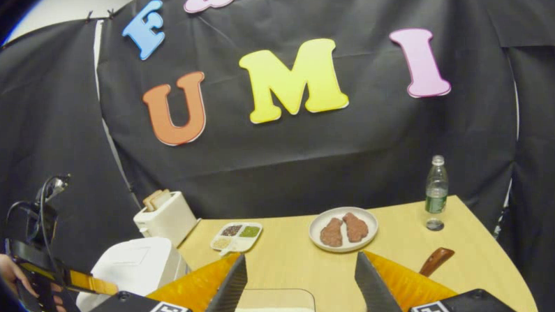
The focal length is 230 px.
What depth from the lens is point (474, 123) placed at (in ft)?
2.056

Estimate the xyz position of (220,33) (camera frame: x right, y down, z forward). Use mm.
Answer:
(-246, -569, 777)

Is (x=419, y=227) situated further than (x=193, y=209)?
No

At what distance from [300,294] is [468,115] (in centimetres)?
90.3

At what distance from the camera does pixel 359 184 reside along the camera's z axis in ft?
2.590

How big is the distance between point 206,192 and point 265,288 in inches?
22.64

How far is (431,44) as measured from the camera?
2.001 ft

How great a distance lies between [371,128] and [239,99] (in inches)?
19.72

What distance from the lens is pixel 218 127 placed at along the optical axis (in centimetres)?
86.1

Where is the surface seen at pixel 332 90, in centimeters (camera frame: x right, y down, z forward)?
(19.2, -26.9, 75.7)

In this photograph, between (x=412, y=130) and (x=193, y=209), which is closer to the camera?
(x=412, y=130)

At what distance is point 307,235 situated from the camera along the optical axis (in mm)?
633

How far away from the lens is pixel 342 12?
68.6 cm

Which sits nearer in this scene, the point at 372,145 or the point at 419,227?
the point at 419,227

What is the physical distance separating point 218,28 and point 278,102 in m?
0.459

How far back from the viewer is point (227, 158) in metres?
0.877

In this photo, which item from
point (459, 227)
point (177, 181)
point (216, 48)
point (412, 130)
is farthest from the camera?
point (177, 181)

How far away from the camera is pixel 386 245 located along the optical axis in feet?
1.613

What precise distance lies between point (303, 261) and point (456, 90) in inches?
34.12

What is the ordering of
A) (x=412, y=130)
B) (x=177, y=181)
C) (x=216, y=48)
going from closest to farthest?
(x=412, y=130) → (x=216, y=48) → (x=177, y=181)

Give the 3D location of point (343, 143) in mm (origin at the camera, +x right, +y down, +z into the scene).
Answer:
(234, -53, 774)

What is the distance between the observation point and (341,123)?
2.514ft

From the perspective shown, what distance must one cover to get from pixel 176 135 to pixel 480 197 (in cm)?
137.1
